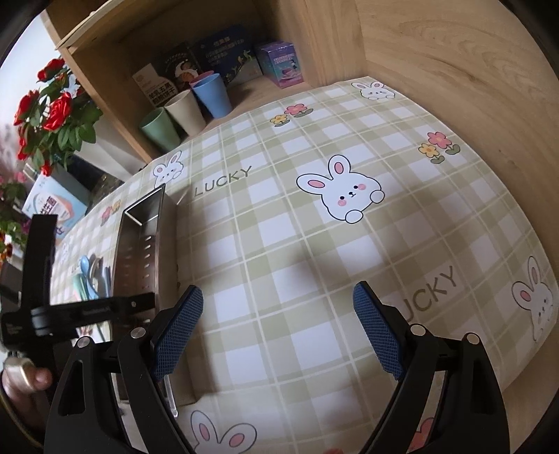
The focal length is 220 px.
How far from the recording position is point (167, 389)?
5.13 inches

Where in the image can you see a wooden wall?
(454, 70)

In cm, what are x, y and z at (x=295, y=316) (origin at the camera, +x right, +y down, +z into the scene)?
(1.7, 7.3, 17.8)

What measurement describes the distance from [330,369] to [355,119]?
332mm

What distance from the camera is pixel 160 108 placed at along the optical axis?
1.252 feet

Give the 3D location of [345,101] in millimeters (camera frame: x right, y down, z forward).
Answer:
(125, -234, 322)

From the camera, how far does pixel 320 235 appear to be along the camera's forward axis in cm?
21.0

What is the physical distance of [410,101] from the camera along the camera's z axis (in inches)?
11.18

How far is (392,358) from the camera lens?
6.3cm

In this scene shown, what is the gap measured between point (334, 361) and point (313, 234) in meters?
0.121

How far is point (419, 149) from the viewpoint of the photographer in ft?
0.743

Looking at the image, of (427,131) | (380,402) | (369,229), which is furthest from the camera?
(427,131)

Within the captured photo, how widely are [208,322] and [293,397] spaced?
0.110 m

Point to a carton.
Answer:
(52, 206)

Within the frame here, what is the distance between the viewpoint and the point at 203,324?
197mm

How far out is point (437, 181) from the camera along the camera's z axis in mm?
197

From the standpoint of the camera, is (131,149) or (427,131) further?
(131,149)

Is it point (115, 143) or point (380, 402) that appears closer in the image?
point (380, 402)

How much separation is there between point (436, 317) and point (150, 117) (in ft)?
1.984
